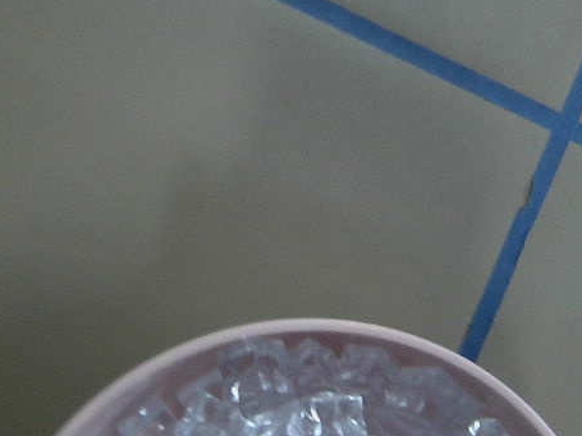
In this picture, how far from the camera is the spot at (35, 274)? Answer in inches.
Depth: 10.5 in.
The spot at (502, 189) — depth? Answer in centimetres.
Somewhere near 28.6 cm.
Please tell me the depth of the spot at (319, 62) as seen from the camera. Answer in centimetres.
I'd estimate 27.7 cm.
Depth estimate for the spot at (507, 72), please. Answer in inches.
It's roughly 11.3 in from the lens.
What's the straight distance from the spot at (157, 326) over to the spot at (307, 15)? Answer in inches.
roughly 6.3 in
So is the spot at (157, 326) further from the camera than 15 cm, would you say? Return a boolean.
True
